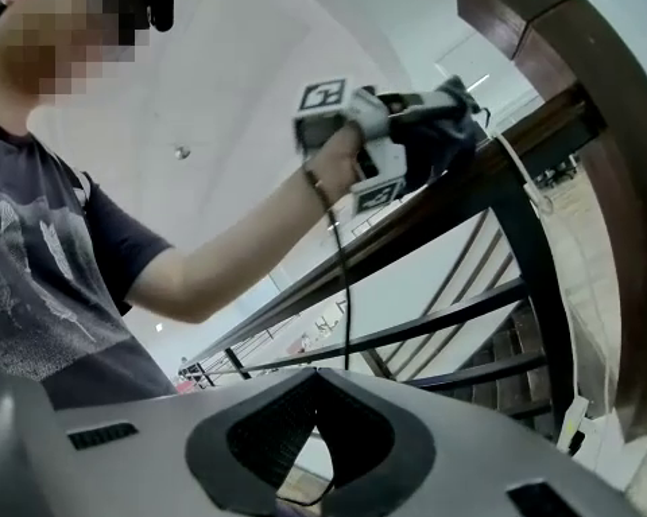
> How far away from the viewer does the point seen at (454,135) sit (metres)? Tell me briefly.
I'd say 0.202 metres.
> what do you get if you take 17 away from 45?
you get 28
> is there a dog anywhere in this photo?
no, there's no dog
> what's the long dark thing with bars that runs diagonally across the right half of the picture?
it's a dark railing with horizontal bars.
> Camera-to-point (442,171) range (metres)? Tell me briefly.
I'd say 0.242 metres.
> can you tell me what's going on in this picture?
a person in a dark printed t-shirt is holding a gripper-like device with black and white markers up by a dark railing, seen from a camera with grey and black gripper parts along the bottom.
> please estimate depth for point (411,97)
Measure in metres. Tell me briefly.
I'd say 0.192 metres.
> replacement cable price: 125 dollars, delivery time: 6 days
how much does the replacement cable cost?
the replacement cable costs 125 dollars.
